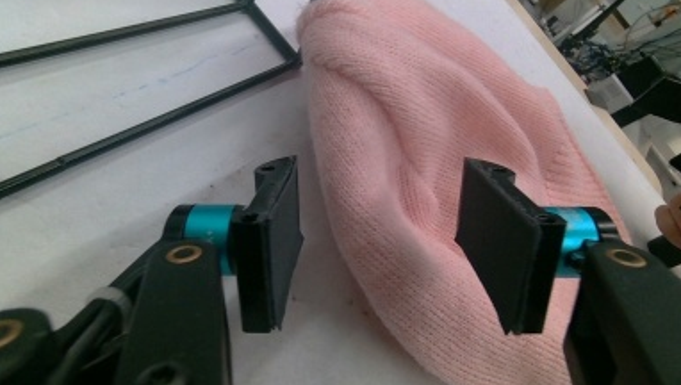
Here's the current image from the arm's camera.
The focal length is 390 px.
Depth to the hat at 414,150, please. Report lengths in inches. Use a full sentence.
Measured from the camera, the hat at 414,150 is 5.0 in away.
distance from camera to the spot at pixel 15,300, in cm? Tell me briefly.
The spot at pixel 15,300 sits 8.4 cm from the camera.
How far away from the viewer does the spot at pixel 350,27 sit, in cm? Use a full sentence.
Seen from the camera, the spot at pixel 350,27 lies at a depth of 11.1 cm.
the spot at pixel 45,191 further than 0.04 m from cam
yes
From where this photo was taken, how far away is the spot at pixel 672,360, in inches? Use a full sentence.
In this image, the depth of the spot at pixel 672,360 is roughly 1.9 in.
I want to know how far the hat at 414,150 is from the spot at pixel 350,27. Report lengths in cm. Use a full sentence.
The segment joining the hat at 414,150 and the spot at pixel 350,27 has a length of 4.3 cm.
